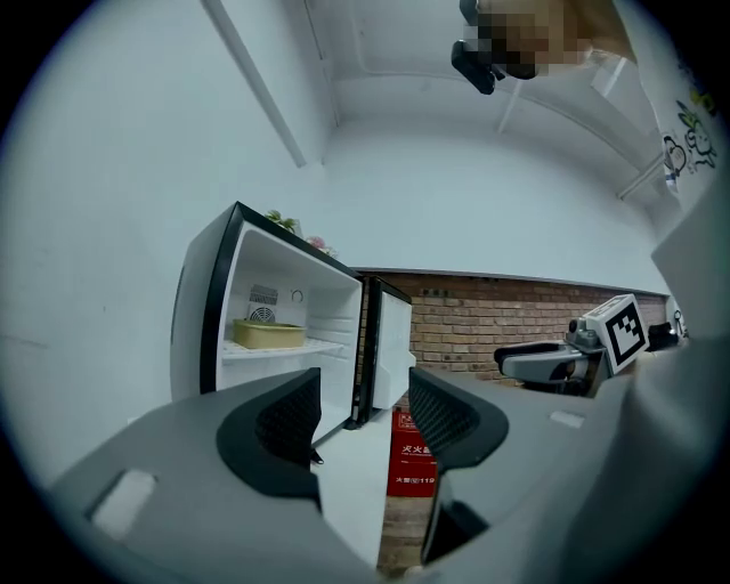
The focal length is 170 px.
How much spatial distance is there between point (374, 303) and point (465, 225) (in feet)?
2.962

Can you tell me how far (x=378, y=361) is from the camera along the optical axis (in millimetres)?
498

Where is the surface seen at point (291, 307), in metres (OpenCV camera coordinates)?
(-0.247, 0.060, 0.532)

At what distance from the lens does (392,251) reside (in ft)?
3.377

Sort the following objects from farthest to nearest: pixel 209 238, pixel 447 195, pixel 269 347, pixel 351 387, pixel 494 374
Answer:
pixel 447 195 → pixel 494 374 → pixel 351 387 → pixel 269 347 → pixel 209 238

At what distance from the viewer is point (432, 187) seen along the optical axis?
107.6 centimetres

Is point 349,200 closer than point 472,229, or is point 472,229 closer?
point 472,229

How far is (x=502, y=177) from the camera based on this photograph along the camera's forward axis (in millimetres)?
1011

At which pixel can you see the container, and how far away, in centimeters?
(270, 334), 32.1 centimeters

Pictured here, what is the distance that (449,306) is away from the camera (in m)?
1.043

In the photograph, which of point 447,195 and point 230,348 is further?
point 447,195

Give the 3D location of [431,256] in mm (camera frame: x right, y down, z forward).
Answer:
(388, -199, 986)

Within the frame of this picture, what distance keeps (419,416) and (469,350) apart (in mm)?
1130

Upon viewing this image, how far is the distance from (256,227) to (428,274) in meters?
1.045

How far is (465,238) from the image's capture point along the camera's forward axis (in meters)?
0.970

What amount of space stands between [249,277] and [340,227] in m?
0.816

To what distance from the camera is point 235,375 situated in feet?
1.134

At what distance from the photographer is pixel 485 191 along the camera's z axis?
101.0 centimetres
